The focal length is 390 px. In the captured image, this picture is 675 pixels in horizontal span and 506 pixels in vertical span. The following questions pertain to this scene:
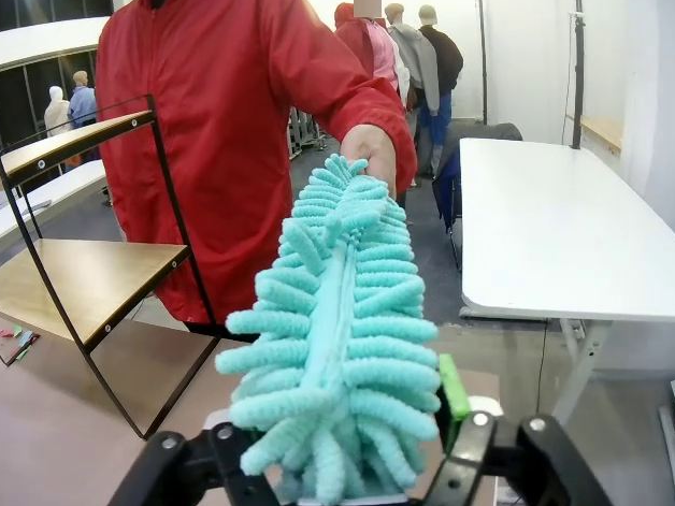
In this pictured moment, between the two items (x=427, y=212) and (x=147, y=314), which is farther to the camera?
(x=427, y=212)

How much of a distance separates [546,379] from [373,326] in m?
1.563

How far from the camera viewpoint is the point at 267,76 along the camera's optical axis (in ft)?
1.834

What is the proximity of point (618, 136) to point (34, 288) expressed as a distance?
7.987 ft

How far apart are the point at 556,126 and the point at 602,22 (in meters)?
1.196

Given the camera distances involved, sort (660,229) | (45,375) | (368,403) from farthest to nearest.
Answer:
(660,229) → (45,375) → (368,403)

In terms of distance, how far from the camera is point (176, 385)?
19.04 inches

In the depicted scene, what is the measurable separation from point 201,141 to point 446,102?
3.062 metres

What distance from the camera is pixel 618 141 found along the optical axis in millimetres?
1597

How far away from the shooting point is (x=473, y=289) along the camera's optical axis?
61.2 centimetres

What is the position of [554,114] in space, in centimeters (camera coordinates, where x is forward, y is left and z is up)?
(322.8, -212.2, 137.5)

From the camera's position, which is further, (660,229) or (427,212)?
(427,212)

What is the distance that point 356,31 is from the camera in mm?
2079

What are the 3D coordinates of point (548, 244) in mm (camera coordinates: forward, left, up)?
(717, -435, 20)

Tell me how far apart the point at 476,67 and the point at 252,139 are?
14.444 feet

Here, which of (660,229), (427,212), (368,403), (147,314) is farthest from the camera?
(427,212)

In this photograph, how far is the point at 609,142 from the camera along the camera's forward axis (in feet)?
5.180

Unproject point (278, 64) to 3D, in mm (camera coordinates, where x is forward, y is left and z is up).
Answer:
(528, 87, 281)

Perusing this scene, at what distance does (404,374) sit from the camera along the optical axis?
0.305 ft

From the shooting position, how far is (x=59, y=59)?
4818 mm

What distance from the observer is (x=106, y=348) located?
0.556 m

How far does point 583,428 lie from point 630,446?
0.208m

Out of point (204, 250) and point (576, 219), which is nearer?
point (204, 250)
